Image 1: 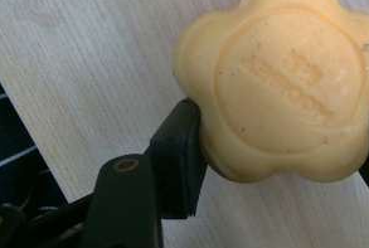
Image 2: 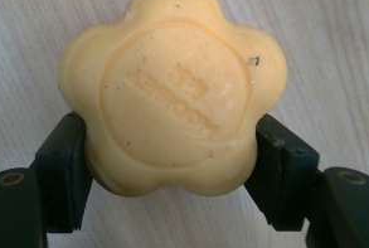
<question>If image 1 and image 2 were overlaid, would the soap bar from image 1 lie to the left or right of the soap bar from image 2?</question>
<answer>Right.</answer>
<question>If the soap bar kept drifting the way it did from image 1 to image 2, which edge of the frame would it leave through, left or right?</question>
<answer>Left.</answer>
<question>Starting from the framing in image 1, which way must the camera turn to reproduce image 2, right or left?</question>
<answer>Right.</answer>
